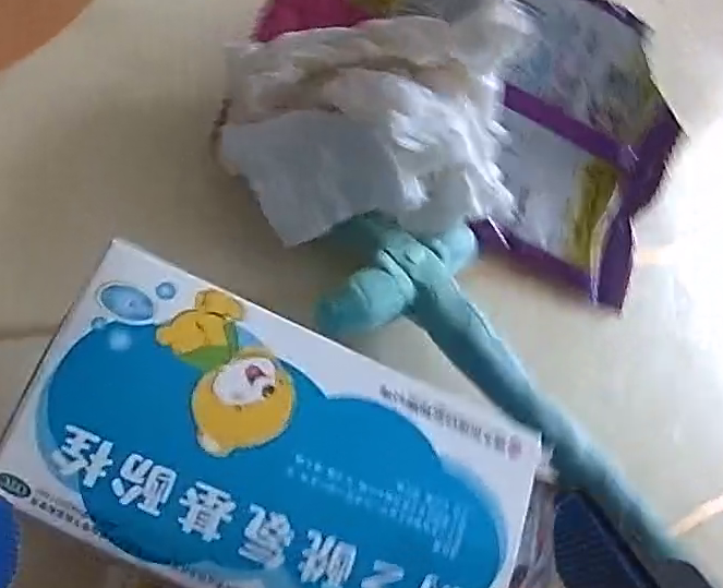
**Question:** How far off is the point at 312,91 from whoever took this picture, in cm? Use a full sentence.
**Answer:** From the viewpoint of this photo, the point at 312,91 is 17.3 cm away.

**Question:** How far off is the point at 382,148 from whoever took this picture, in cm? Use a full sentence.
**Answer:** From the viewpoint of this photo, the point at 382,148 is 17.3 cm away.

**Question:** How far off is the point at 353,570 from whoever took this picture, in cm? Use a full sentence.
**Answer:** From the viewpoint of this photo, the point at 353,570 is 12.4 cm away.

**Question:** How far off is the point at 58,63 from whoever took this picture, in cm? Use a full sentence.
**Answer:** From the viewpoint of this photo, the point at 58,63 is 20.0 cm away.

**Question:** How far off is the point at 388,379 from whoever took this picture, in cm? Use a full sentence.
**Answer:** From the viewpoint of this photo, the point at 388,379 is 14.4 cm away.

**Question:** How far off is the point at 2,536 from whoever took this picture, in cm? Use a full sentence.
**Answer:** From the viewpoint of this photo, the point at 2,536 is 9.6 cm away.

